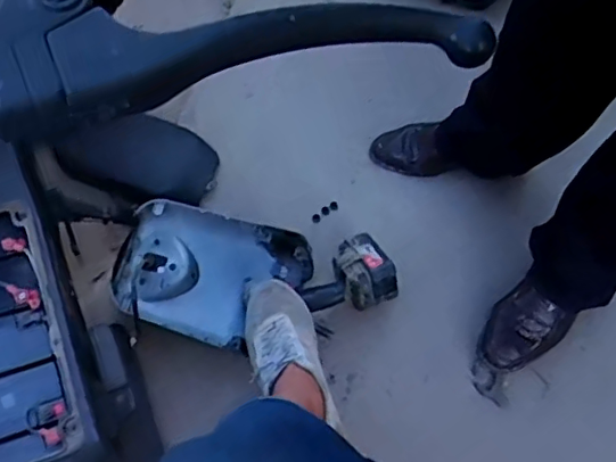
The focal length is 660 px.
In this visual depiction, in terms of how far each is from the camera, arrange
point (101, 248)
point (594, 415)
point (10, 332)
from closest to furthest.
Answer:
point (10, 332), point (594, 415), point (101, 248)

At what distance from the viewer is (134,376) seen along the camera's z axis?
3.456ft

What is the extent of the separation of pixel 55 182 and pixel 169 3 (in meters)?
0.465

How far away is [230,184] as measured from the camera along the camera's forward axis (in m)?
1.189

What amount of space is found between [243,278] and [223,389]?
178 millimetres

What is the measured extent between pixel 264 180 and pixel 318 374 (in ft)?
1.455

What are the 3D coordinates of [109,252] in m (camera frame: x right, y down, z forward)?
(-0.347, 0.037, 1.134)

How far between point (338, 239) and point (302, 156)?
0.166 metres

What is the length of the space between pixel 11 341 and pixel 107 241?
0.357 m

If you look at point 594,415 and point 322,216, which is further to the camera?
point 322,216

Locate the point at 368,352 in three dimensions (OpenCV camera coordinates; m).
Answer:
(0.094, 0.190, 1.040)

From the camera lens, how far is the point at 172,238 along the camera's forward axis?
3.416 feet

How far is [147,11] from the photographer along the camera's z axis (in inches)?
54.20

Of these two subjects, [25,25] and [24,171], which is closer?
[25,25]

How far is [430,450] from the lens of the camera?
101.7cm

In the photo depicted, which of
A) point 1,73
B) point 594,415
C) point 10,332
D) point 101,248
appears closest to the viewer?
point 1,73

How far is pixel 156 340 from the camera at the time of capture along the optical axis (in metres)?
1.046

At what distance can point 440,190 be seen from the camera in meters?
1.129

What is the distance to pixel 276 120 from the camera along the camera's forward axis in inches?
46.10

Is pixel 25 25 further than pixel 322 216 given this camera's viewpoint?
No

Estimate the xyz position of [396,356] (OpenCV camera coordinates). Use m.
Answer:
(0.139, 0.197, 1.041)

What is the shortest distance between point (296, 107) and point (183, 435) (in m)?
0.586

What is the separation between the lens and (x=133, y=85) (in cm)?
17.4
